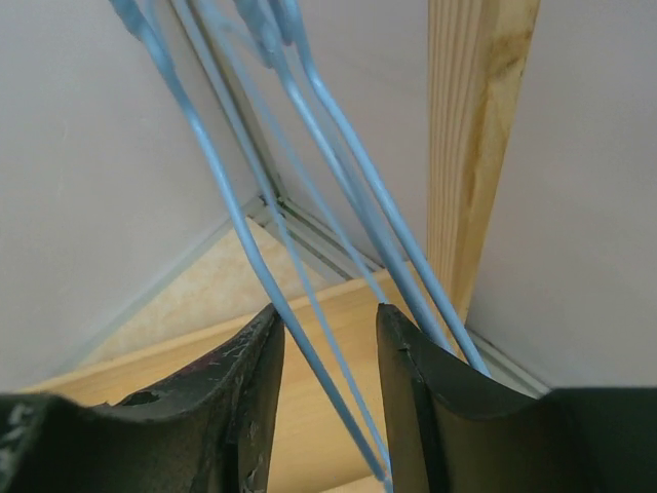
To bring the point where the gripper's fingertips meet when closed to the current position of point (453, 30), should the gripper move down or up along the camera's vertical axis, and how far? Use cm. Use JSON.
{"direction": "up", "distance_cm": 9.0}

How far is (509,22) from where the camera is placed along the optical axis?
4.64 inches

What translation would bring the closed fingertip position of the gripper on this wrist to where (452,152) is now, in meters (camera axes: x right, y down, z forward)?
(0.050, -0.060, 0.034)

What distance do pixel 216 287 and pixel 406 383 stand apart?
0.61 metres

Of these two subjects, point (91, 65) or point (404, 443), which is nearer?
point (404, 443)

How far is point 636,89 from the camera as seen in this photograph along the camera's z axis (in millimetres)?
212

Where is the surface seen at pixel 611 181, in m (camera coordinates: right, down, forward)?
(0.171, -0.039, 0.260)

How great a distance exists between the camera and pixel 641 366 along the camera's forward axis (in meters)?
0.36

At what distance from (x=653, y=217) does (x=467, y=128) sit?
17.8 centimetres

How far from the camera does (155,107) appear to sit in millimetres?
565

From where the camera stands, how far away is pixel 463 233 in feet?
0.72

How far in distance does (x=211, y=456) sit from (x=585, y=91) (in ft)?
0.84

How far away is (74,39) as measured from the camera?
466 mm

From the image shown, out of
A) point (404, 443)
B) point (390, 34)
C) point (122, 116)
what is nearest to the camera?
point (404, 443)

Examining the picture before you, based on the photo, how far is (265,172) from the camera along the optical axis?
70.6cm

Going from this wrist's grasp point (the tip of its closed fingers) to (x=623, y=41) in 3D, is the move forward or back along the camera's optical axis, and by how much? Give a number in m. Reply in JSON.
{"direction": "forward", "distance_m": 0.053}

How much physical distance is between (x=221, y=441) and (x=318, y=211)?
2.035 ft

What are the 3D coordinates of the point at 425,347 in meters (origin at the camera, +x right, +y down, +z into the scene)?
(0.022, 0.023, 0.101)

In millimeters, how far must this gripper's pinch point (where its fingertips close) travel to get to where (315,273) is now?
503

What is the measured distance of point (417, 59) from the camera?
33.1cm

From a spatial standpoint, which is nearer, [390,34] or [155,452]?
[155,452]

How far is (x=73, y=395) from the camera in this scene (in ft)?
1.94

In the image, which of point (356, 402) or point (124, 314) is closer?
point (356, 402)

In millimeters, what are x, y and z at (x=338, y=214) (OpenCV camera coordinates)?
(15, -47, 645)

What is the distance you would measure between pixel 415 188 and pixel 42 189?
1.397 feet

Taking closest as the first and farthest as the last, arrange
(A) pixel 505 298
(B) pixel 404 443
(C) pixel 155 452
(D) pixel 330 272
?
(C) pixel 155 452
(B) pixel 404 443
(A) pixel 505 298
(D) pixel 330 272

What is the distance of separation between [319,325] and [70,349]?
38.2 cm
